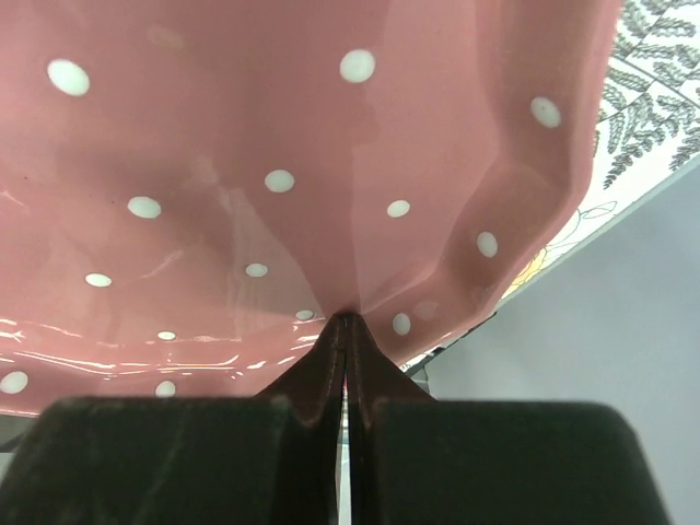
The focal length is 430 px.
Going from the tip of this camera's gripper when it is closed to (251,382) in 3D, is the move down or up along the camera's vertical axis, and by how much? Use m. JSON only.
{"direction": "down", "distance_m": 0.023}

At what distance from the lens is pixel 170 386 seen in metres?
0.151

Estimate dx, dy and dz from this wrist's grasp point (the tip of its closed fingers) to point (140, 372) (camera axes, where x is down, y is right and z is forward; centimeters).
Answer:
(1.8, -7.2, 0.0)

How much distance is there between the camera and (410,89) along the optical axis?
0.085 metres

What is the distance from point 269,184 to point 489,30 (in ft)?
0.178

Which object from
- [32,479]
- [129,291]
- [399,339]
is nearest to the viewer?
[32,479]

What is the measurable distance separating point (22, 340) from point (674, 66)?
19.1 centimetres

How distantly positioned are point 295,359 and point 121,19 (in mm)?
113

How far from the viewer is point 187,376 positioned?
15.4 centimetres

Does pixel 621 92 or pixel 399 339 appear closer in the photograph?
pixel 621 92

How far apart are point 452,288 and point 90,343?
0.384 feet

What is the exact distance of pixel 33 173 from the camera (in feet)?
0.288

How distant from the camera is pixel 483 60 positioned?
0.082 meters

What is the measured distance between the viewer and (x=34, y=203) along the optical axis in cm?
9.4

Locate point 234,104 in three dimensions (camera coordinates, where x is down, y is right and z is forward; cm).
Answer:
(-3.1, -2.2, 8.2)

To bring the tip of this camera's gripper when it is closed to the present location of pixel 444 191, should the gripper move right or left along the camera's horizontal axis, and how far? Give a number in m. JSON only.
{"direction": "right", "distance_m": 0.025}

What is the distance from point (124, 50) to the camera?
72mm

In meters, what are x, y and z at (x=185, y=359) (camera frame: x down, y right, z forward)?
(0.032, -0.058, 0.151)

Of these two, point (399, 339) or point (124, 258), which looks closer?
point (124, 258)

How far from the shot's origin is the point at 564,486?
0.097 feet

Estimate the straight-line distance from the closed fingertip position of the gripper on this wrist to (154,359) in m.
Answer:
0.068

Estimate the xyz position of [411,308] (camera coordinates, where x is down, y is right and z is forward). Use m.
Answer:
(0.013, 0.020, 0.138)

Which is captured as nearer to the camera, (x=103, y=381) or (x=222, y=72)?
(x=222, y=72)

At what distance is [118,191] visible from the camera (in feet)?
0.309

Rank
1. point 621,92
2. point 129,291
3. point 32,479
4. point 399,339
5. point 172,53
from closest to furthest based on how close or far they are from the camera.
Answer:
point 32,479 < point 172,53 < point 621,92 < point 129,291 < point 399,339

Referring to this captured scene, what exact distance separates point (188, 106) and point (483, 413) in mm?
76

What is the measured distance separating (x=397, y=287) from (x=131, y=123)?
0.086 m
